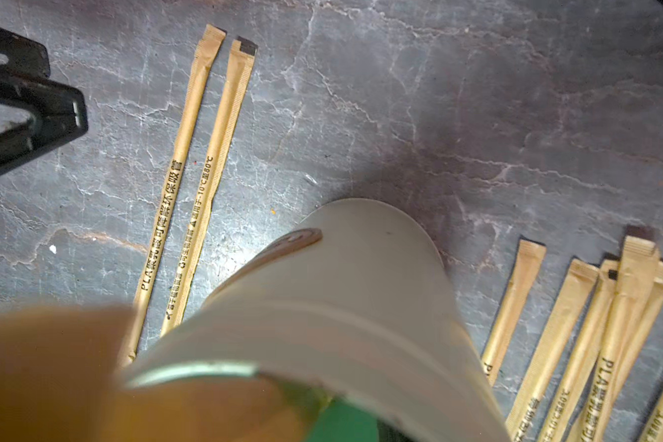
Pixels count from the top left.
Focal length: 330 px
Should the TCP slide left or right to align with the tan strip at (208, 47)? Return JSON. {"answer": "left"}
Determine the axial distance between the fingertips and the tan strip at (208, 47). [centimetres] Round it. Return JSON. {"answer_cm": 16}
